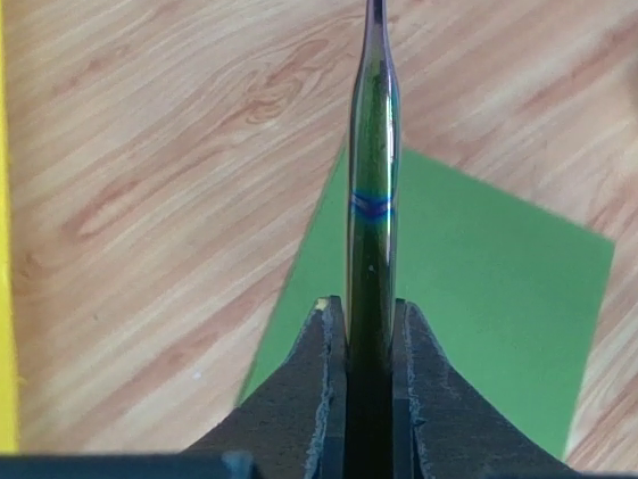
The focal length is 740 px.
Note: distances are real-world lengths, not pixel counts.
The spot at pixel (121, 93) and the spot at pixel (627, 198): distance? Answer in a sentence.
The distance is about 349 mm.

How far into the scene is the spot at pixel (627, 198), counting from the camera? Tell me briefly.
Looks like 509 mm.

Can you estimate how far the spot at pixel (334, 187) is from the spot at pixel (301, 308)? Tell me briefly.
Estimated: 82 mm.

